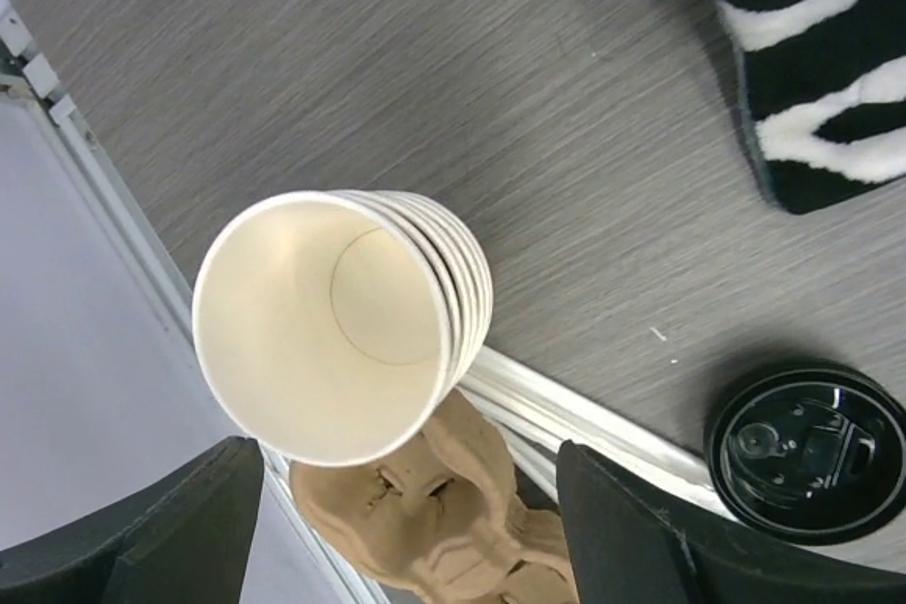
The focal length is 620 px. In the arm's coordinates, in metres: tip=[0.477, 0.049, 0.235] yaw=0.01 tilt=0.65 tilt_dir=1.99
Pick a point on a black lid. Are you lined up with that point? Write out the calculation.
Black lid: at (811, 445)
Going straight down, the gripper lands at: (519, 302)
Offset right in the image ≈ 0.151 m
Offset up in the image ≈ -0.061 m
Image right, in the arm's axes = (cos(yaw), sin(yaw)) = (cos(0.01), sin(0.01)) = (1.000, 0.010)
Image up, in the arm's axes = (-sin(yaw), cos(yaw)) = (-0.010, 1.000)
Move = offset right × image right + offset up × image up = 0.151 × (1.000, 0.010) + (-0.061) × (-0.010, 1.000) = (0.152, -0.059) m
Target = tip + move = (0.477, 0.049) + (0.152, -0.059) = (0.629, -0.010) m
Distance to move = √(0.152² + (-0.059)²) = 0.163 m
Lined up (within 0.02 m)? 0.163 ≥ 0.02, so no
